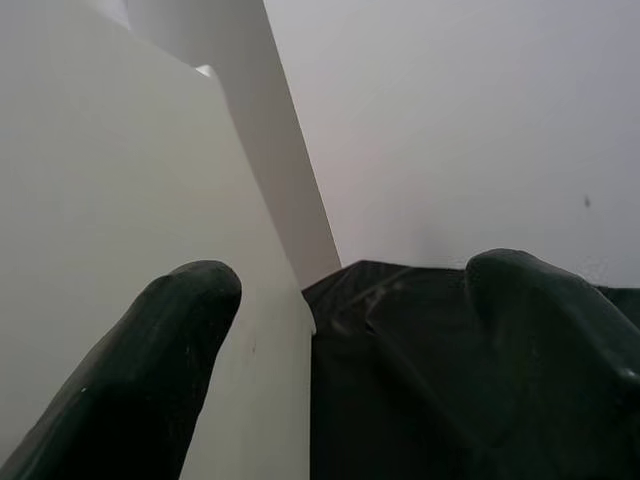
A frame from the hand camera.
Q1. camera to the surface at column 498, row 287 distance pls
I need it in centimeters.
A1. 8.6 cm

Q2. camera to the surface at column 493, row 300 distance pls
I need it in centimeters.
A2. 8.7 cm

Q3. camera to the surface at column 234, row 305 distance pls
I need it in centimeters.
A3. 9.8 cm

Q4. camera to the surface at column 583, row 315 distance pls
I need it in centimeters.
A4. 6.4 cm

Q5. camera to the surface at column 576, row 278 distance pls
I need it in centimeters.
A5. 7.1 cm

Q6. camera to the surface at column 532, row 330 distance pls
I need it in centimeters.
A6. 7.3 cm

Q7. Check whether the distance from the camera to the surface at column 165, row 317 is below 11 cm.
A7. yes

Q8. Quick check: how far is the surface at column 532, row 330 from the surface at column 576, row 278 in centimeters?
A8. 1.2 cm

